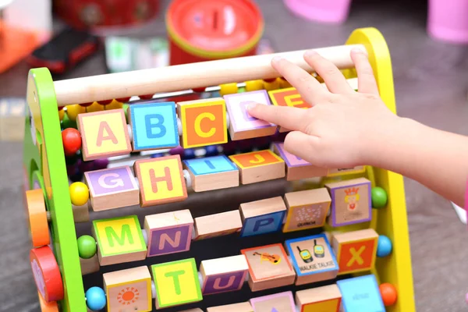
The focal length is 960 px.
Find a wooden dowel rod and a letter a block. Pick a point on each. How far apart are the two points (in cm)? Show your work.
Wooden dowel rod: at (188, 75), depth ≈ 60.1 cm
Letter a block: at (104, 134), depth ≈ 58.1 cm
Gap in the image plane ≈ 6.3 cm
Depth gap = 60.1 − 58.1 = 2.0 cm
Total distance = √(gap in the image plane² + depth gap²) = √(6.3² + 2.0²) = 6.6 cm
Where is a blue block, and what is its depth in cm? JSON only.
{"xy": [154, 125], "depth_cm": 59.1}
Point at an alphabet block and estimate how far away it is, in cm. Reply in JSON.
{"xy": [259, 166], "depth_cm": 60.6}
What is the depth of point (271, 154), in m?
0.624
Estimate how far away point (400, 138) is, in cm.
55.4
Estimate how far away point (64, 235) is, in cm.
57.4
